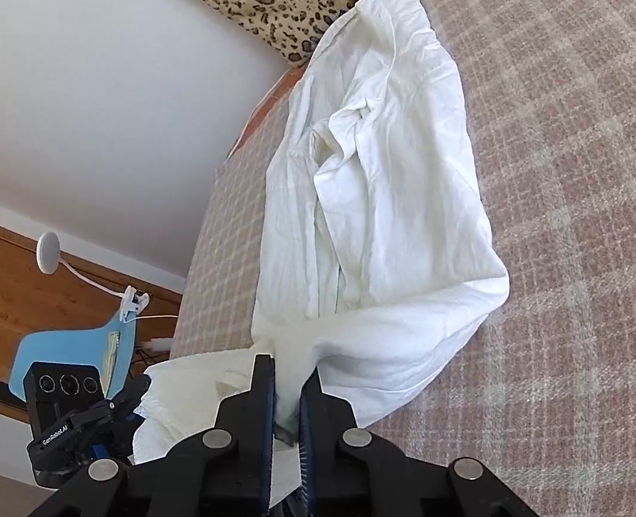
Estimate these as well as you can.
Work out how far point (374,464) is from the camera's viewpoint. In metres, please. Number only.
0.071
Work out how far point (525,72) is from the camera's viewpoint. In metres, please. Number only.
0.197
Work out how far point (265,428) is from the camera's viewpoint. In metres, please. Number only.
0.084
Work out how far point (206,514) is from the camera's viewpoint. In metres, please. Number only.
0.059
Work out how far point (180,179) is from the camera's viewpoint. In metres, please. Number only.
1.132
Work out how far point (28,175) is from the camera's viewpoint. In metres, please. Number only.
1.120
